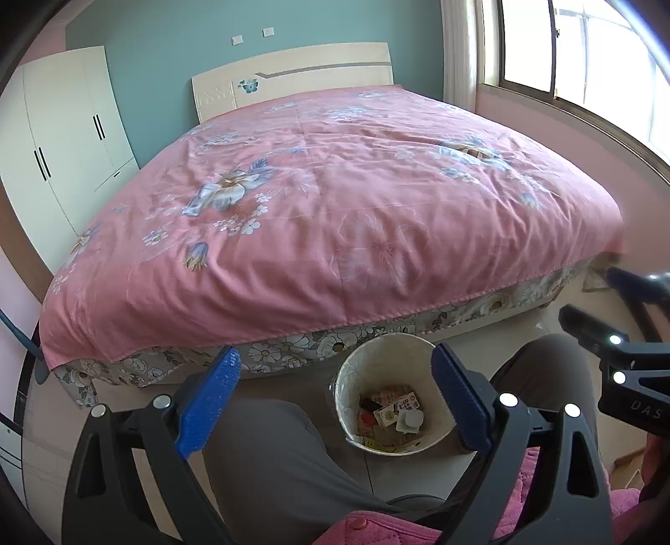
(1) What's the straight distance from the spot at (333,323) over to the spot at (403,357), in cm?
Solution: 24.5 cm
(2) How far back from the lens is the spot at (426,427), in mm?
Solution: 551 mm
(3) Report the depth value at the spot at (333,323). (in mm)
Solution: 408 mm
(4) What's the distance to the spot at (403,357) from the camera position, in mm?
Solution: 558 mm
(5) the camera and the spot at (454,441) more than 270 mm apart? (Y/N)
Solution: Y
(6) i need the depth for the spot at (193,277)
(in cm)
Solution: 34.1 cm
